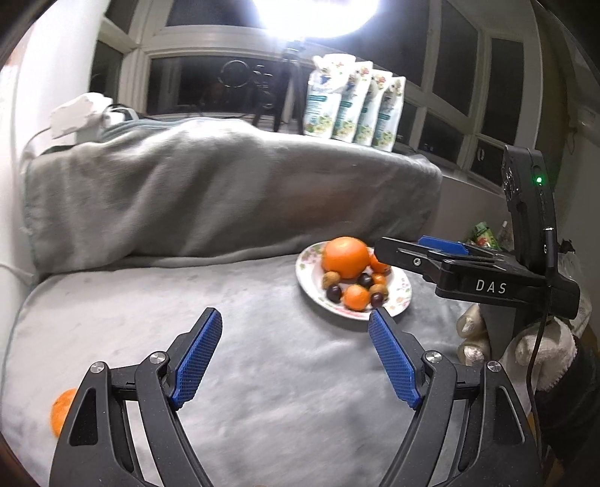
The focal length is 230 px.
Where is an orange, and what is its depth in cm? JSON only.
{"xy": [344, 254], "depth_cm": 32.9}
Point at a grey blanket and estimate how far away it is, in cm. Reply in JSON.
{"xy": [205, 191], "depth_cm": 29.8}
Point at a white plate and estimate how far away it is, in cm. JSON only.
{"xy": [309, 271], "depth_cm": 33.9}
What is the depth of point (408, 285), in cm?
32.5
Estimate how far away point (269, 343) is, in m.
0.246
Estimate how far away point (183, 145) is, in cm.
25.1
